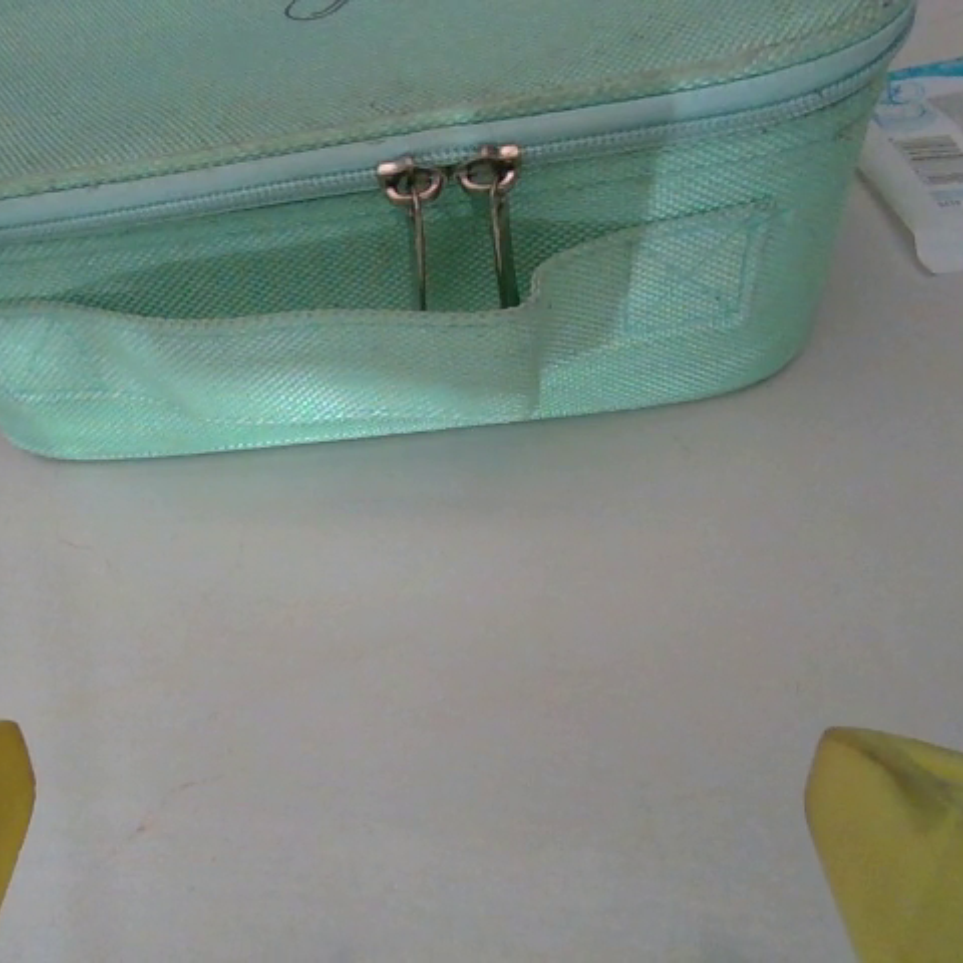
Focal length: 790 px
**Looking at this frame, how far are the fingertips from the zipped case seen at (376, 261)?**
roughly 0.106 meters

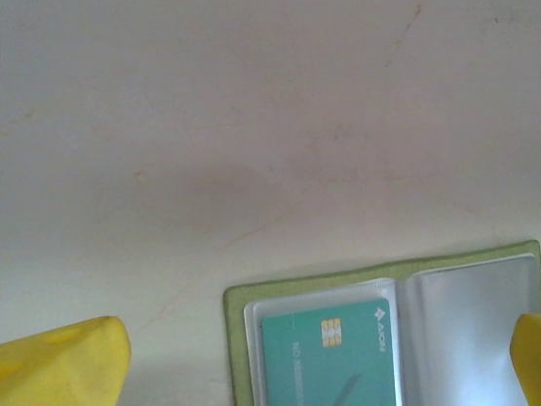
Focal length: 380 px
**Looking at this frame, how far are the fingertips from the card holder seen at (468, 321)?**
roughly 0.115 meters

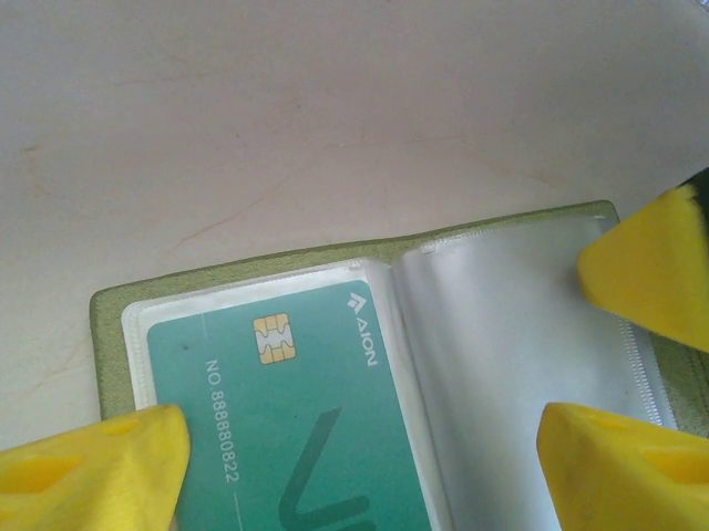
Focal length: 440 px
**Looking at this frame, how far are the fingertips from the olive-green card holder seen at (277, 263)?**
roughly 0.050 meters

